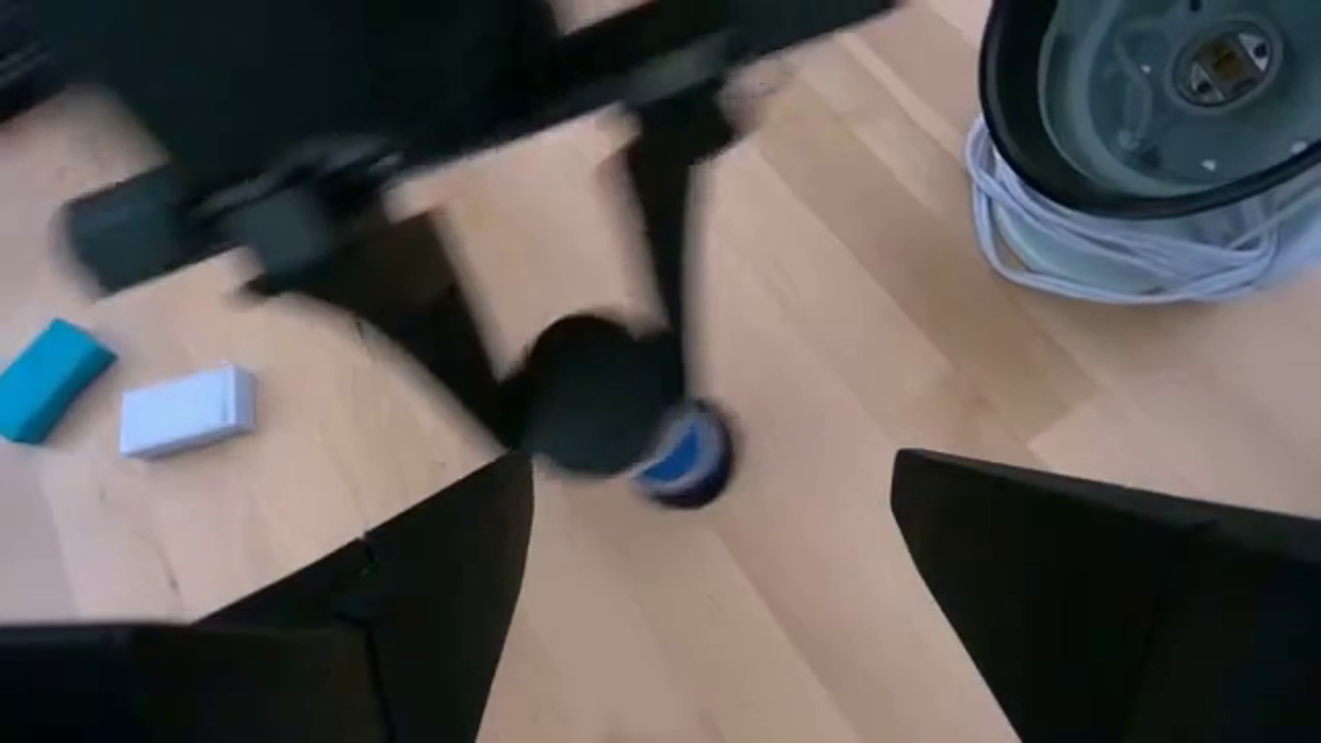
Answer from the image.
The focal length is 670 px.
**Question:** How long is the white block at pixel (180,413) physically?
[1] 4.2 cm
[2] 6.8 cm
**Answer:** [2] 6.8 cm

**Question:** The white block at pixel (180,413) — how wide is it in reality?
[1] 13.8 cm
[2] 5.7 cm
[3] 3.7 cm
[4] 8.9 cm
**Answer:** [3] 3.7 cm

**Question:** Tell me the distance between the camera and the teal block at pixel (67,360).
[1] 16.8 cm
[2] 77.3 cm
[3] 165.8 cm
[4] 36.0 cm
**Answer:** [4] 36.0 cm

